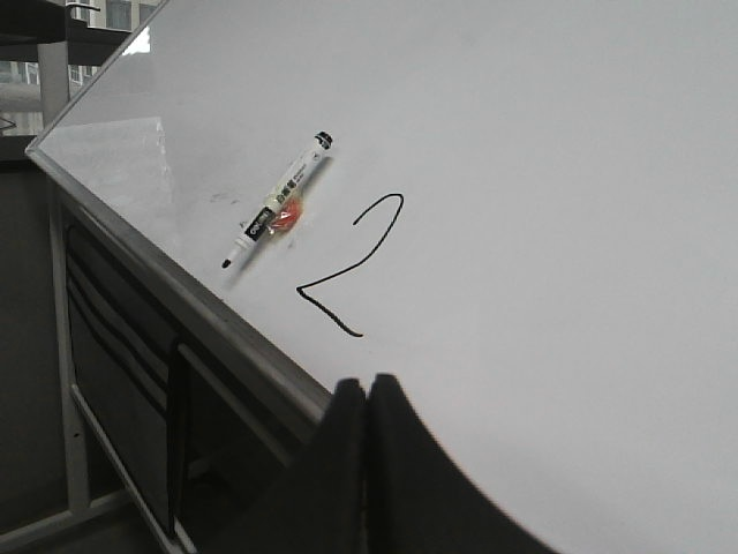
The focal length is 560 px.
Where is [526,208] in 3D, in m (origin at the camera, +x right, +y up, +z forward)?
(0.097, 0.036, 0.360)

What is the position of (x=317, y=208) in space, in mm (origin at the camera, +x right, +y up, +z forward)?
(-46, 46, 460)

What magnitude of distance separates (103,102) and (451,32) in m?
0.543

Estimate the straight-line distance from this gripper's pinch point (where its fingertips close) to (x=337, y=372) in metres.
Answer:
0.252

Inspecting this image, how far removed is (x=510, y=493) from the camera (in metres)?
0.278

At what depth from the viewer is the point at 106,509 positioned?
4.013ft

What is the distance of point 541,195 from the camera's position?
360mm

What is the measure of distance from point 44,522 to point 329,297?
110.2 cm

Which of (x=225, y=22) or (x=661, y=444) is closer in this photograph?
(x=661, y=444)

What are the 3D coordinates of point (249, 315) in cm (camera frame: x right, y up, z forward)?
(-9.5, -3.9, 43.2)

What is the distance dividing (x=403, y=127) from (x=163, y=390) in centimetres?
42.1

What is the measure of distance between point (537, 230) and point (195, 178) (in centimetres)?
37.1

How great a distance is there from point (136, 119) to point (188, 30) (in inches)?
6.18

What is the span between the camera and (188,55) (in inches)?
29.16

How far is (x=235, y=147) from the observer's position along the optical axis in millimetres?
571

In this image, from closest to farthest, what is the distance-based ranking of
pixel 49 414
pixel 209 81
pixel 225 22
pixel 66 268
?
pixel 209 81
pixel 225 22
pixel 66 268
pixel 49 414

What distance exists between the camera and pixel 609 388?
0.280 metres

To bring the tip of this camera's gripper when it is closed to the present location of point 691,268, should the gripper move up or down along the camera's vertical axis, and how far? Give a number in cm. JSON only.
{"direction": "up", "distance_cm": 3.0}

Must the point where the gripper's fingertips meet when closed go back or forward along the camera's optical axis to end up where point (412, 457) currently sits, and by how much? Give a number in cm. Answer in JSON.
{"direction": "back", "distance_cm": 3.5}

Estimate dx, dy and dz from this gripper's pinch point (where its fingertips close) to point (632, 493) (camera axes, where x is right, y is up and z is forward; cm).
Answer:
(11.4, -7.0, 13.6)

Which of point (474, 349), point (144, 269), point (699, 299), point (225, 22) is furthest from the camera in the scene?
point (225, 22)

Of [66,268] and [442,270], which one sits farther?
[66,268]

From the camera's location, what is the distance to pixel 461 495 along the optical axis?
7.3cm

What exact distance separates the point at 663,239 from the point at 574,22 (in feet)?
0.678

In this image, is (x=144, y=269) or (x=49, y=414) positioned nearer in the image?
(x=144, y=269)

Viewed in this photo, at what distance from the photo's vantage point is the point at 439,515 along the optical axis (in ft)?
0.223

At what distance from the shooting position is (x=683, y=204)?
1.020ft
